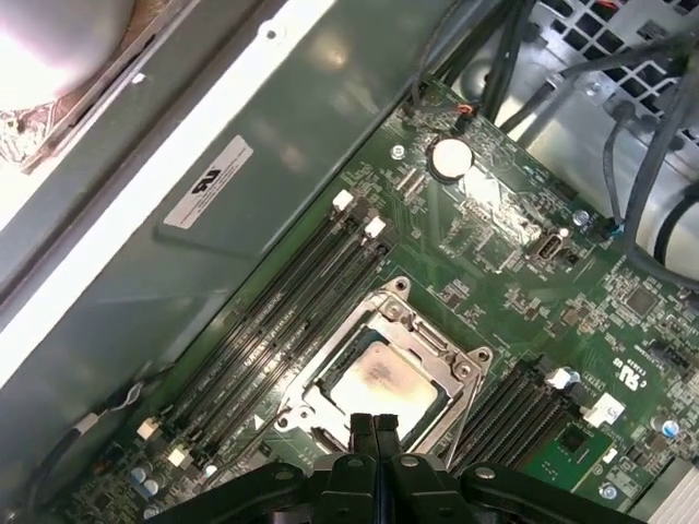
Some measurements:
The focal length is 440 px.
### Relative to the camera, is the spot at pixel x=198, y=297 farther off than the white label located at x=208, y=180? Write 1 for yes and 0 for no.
1

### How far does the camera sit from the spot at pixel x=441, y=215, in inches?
About 8.9 inches from the camera.

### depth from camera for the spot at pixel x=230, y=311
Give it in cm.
Maybe 22.5 centimeters.

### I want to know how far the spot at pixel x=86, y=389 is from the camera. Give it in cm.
Roughly 15.8 centimeters.

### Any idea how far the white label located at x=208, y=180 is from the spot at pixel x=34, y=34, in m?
It comes to 0.176 meters.

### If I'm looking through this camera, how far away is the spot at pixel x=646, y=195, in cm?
18.0 centimeters, roughly.

